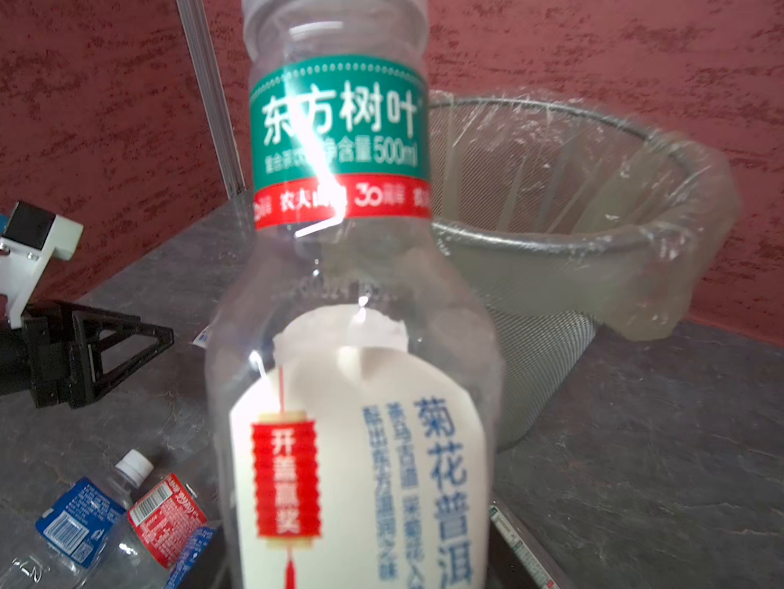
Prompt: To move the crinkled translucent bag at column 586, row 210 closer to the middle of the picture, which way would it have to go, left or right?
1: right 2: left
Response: 2

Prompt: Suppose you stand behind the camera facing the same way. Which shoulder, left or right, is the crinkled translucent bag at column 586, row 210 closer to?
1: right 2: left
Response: 1

